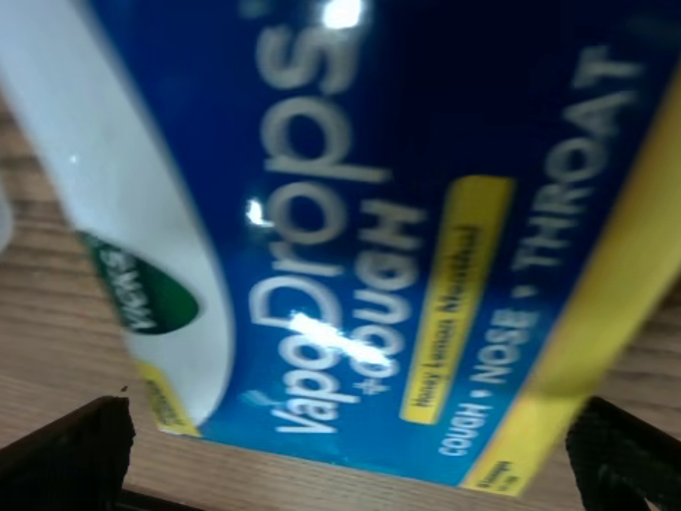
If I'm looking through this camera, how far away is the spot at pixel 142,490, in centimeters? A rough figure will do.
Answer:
about 22 centimeters
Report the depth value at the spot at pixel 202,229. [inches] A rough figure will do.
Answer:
about 3 inches
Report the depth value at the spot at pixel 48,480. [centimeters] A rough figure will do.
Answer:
about 7 centimeters
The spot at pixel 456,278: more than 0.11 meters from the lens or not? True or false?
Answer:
false
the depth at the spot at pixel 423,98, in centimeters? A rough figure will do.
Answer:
about 5 centimeters
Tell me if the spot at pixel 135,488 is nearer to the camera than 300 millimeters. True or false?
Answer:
true
